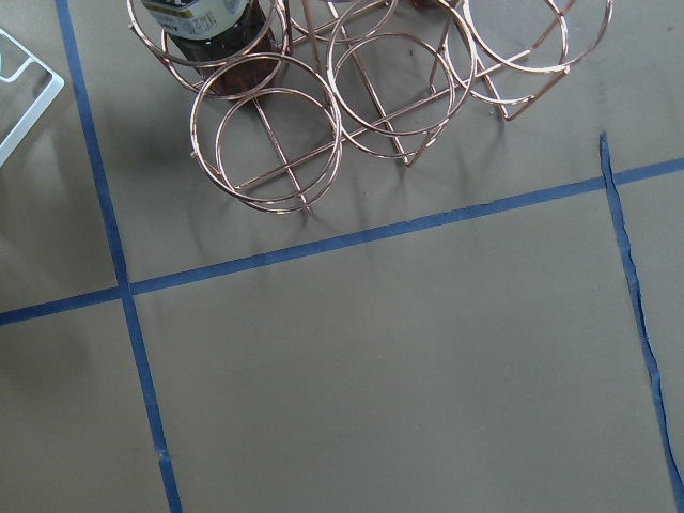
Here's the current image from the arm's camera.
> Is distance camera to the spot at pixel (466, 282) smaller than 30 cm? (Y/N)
N
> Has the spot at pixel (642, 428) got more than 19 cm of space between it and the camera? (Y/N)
Y
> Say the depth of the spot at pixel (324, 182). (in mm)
402
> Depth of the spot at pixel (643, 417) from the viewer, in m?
0.400
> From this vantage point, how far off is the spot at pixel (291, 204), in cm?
40.1
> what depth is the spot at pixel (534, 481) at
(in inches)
15.7
